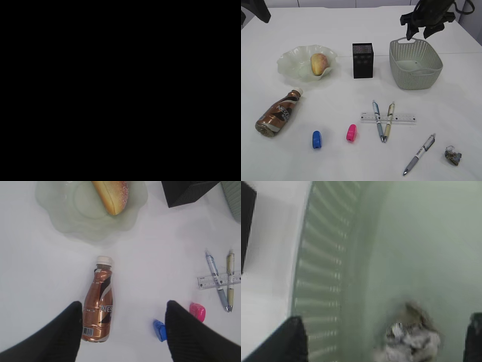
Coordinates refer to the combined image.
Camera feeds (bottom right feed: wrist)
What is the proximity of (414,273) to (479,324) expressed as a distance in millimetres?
185

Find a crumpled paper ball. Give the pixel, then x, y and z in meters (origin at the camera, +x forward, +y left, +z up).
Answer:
[406,347], at (0.285, -0.033, -0.055)

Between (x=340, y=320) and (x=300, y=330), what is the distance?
0.184 m

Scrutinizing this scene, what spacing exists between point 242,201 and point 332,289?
91 mm

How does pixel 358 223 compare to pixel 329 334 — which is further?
pixel 358 223

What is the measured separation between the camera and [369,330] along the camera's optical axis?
0.292 m

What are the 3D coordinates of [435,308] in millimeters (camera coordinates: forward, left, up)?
(288, -54, -27)

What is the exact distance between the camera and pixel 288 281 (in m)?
0.302

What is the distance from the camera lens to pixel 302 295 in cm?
22.2

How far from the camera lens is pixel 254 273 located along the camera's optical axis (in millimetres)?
305

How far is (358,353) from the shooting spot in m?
0.291

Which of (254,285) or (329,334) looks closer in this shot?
(329,334)

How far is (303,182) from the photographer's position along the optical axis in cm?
30.9

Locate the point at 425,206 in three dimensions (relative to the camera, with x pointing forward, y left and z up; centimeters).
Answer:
(29.6, -4.9, 5.0)

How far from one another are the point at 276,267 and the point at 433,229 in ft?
0.403

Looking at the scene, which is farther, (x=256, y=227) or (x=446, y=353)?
(x=256, y=227)

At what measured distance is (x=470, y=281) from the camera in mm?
287

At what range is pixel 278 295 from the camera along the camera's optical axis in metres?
0.301
